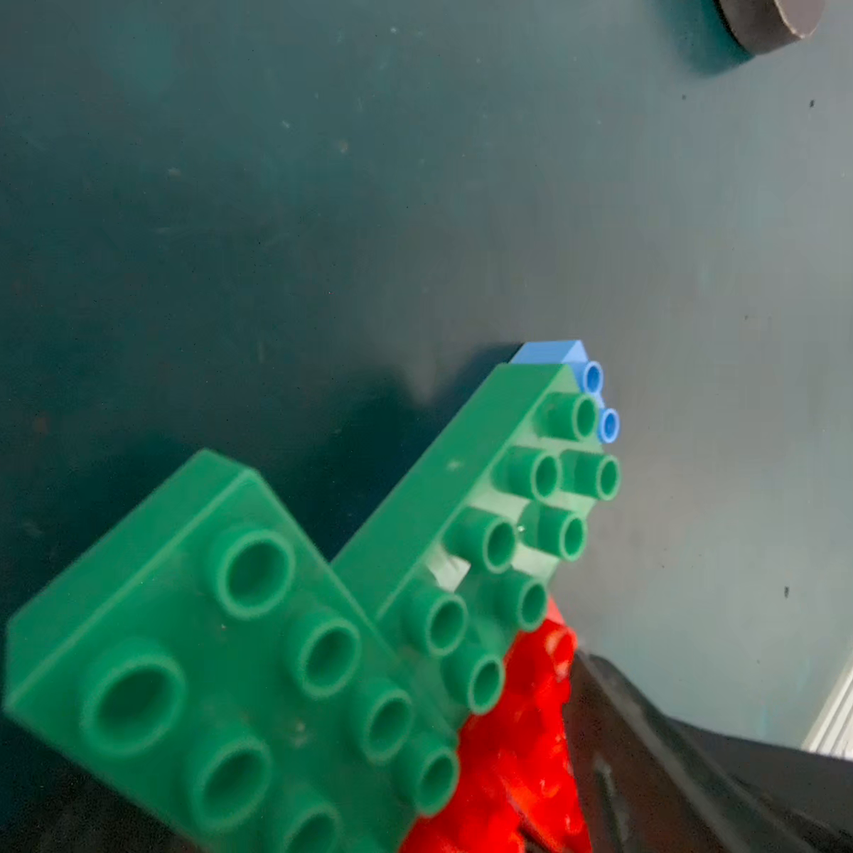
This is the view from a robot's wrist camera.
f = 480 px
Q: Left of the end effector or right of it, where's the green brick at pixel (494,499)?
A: right
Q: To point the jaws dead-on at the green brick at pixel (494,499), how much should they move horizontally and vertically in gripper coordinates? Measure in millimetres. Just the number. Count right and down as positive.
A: [19, -34]
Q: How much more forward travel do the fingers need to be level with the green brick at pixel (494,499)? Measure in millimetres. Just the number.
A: 12
